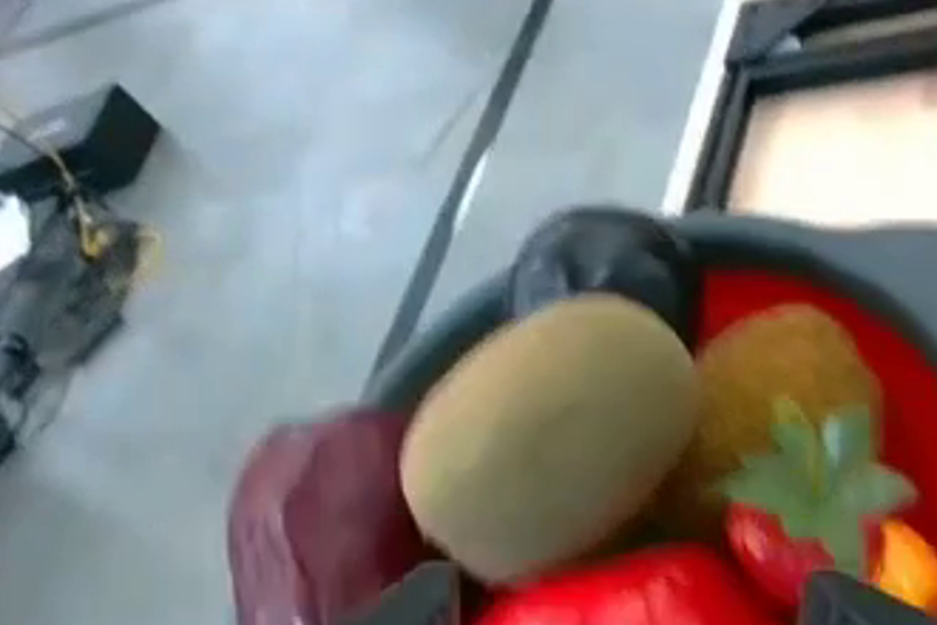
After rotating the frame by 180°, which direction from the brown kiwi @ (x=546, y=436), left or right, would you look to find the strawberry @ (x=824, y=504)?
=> Left
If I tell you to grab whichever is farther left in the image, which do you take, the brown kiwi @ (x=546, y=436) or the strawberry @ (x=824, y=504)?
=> The brown kiwi
